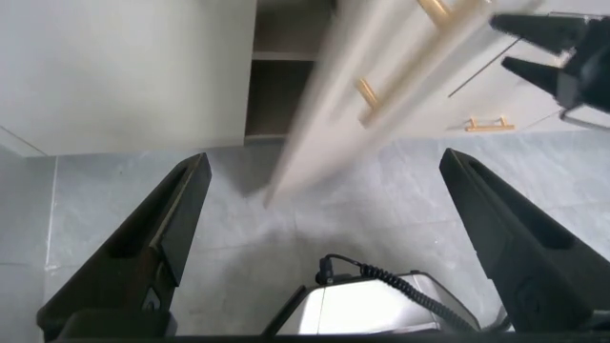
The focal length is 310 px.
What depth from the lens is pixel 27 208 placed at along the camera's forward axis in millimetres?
594

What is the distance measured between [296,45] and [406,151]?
582mm

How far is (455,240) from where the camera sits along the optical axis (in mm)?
890

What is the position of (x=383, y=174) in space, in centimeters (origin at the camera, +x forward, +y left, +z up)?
(88.6, -22.7, 0.0)

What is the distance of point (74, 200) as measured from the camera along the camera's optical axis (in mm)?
690

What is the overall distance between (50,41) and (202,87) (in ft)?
0.603

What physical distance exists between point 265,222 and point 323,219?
151mm

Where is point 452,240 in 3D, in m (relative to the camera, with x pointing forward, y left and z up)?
(0.887, -0.426, -0.189)

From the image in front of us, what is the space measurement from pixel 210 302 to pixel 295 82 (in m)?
0.551

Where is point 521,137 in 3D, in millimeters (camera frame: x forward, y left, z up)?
(1085, -768, 130)

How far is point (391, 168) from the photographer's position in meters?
0.900

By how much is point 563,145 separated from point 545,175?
0.179 m

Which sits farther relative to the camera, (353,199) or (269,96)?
(353,199)

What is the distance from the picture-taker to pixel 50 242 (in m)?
0.658

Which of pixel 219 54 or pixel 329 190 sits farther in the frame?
pixel 329 190

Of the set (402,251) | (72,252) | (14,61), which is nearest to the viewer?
(14,61)

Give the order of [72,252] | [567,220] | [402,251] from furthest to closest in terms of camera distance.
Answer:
[567,220] → [402,251] → [72,252]

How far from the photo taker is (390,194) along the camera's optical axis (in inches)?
34.41

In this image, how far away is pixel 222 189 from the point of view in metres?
0.773

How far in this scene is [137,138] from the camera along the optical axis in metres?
0.589

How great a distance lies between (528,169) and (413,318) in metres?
0.798

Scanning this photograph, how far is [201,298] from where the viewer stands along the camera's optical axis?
69.6 centimetres

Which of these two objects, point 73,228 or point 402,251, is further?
point 402,251
